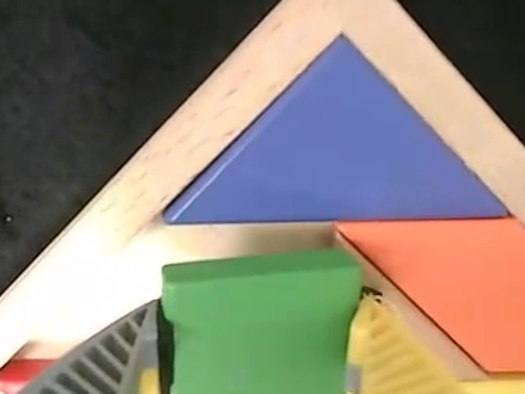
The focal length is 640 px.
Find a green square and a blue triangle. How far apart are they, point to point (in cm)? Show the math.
Green square: at (260, 322), depth ≈ 11.7 cm
Blue triangle: at (339, 150), depth ≈ 11.8 cm
Difference in the image plane ≈ 3.5 cm
Depth difference = 11.8 − 11.7 = 0.1 cm
Total distance = √(difference in the image plane² + depth difference²) = √(3.5² + 0.1²) = 3.5 cm
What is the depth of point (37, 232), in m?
0.126
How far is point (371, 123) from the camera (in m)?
0.116
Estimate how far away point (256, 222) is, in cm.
12.5
